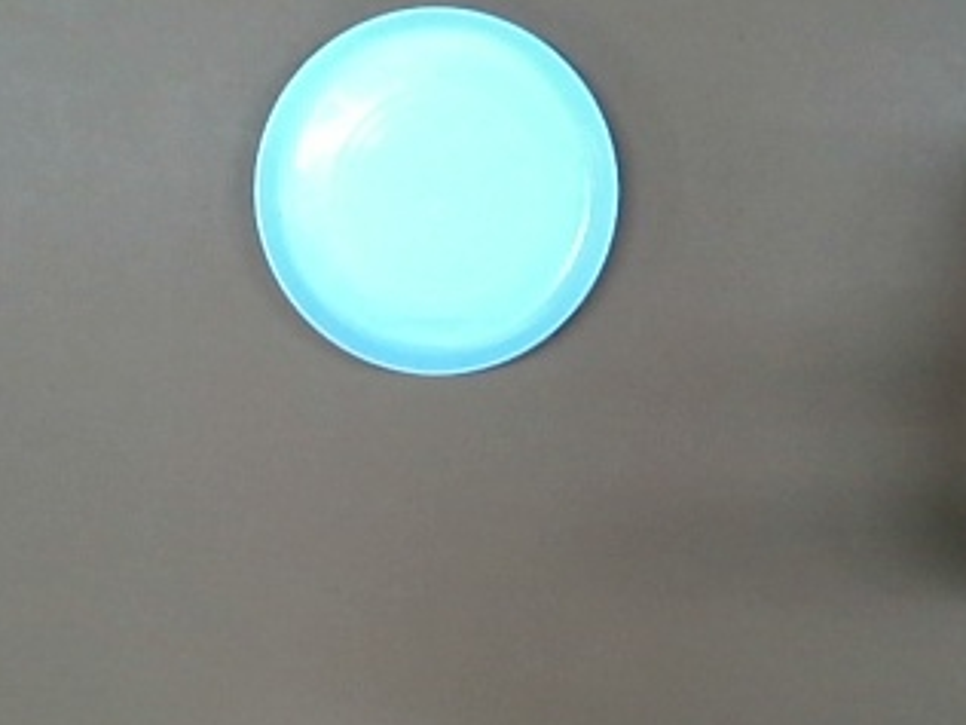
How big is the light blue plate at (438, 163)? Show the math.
Real size ~ 18.5 cm
Edges: (435, 10), (435, 374)
Size in the image = 374 - 10 = 364 px
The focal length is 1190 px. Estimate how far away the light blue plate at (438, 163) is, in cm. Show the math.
Distance = focal length * real size / size in the image = 1190 * 18.5 / 364 = 60.5 cm
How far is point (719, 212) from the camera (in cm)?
62.2
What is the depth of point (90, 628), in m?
0.661
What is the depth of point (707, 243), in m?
0.624
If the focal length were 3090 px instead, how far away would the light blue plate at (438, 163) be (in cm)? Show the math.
Distance = focal length * real size / size in the image = 3090 * 18.5 / 364 = 157.0 cm
